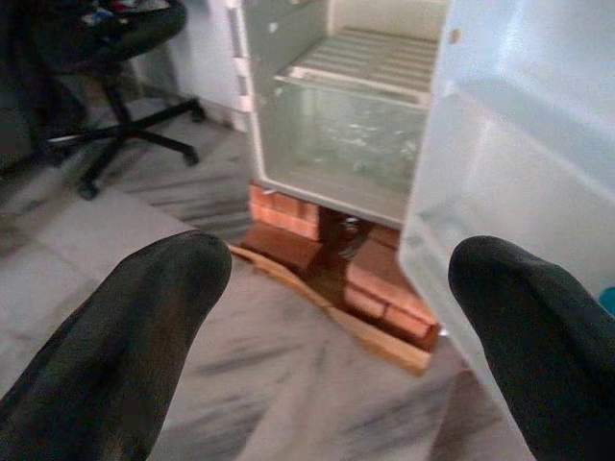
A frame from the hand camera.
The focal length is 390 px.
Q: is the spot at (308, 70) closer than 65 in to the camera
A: Yes
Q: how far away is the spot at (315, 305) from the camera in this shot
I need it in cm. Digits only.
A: 95.2
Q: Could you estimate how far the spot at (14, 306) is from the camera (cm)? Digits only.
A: 99.0
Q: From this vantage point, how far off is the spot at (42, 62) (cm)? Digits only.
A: 96.8
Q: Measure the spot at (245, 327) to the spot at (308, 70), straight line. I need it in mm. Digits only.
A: 593
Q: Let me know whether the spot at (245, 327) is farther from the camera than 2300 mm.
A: No
